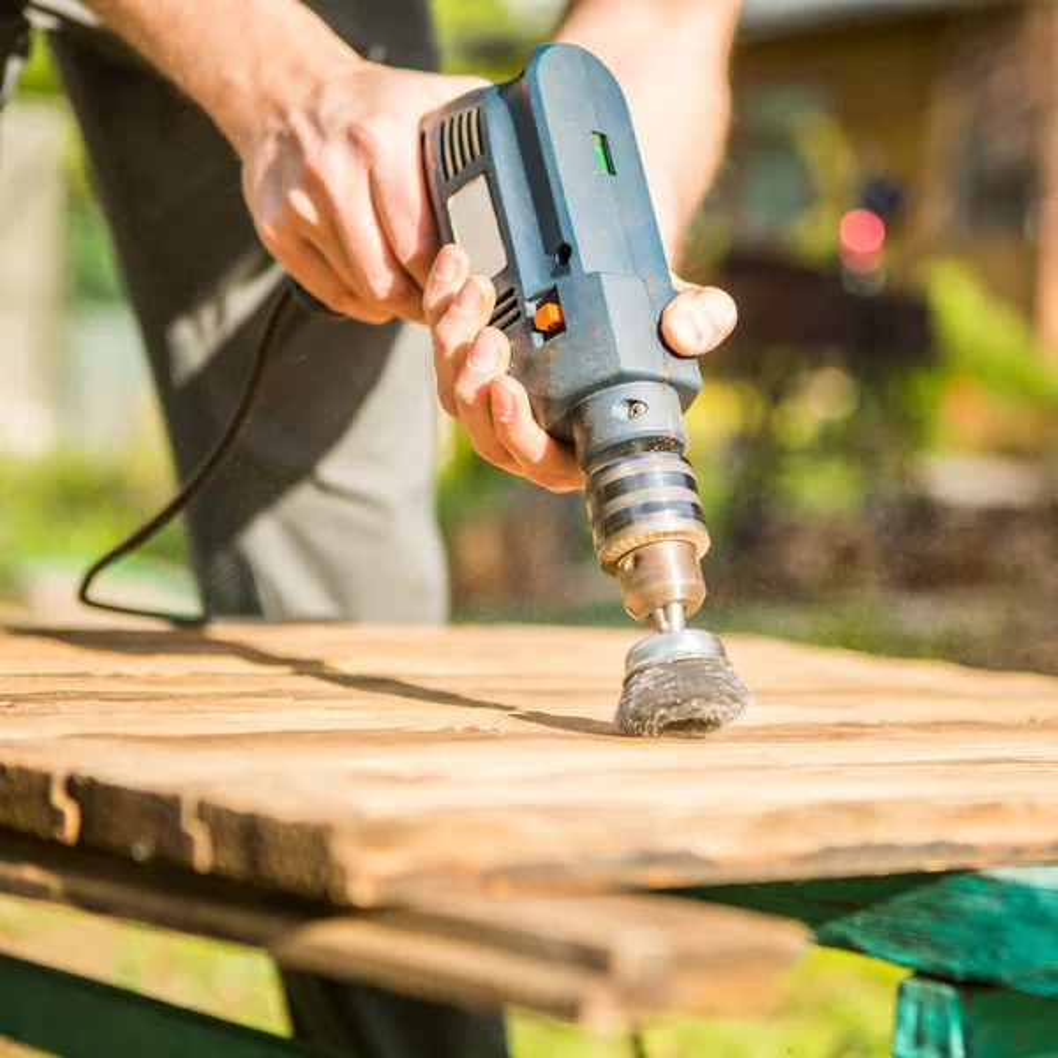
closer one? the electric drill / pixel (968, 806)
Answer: pixel (968, 806)
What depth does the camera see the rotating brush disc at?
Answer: 40.8 in
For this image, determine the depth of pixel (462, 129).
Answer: 46.7 in
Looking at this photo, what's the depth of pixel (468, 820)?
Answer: 32.4 in
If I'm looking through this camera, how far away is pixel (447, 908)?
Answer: 31.7 in
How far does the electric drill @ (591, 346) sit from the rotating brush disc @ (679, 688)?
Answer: 6.6 in
